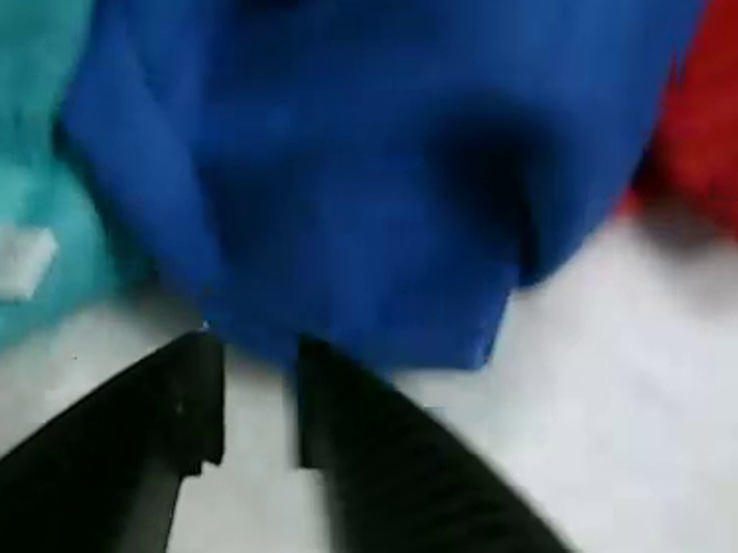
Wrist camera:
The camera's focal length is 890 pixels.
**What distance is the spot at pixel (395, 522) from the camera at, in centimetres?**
9.7 cm

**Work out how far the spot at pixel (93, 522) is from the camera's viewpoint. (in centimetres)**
9.2 cm

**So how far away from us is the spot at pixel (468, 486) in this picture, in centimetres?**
10.4 cm

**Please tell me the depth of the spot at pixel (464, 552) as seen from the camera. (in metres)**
0.092 m

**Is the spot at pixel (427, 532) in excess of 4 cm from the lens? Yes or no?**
yes

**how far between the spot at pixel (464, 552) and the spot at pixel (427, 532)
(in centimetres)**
0.5 cm

